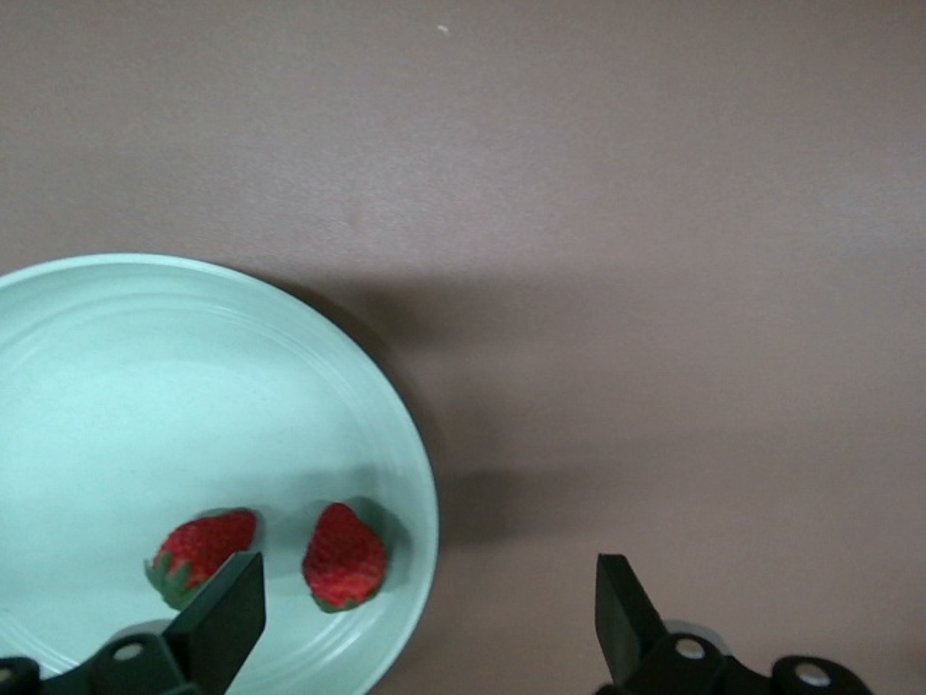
[request] Is the 6 cm finger gap wide enough to fit the strawberry near (x=345, y=556)? Write 1 for yes and 0 for no.
[reply] 1
[request] If the strawberry near (x=345, y=556) stays put, which way does the round pale mint-green plate near (x=175, y=390) go to reach it, right or left?
[reply] Right
[request] Relative to where the strawberry near (x=345, y=556) is in the frame, is the round pale mint-green plate near (x=175, y=390) up or down?
[reply] Up
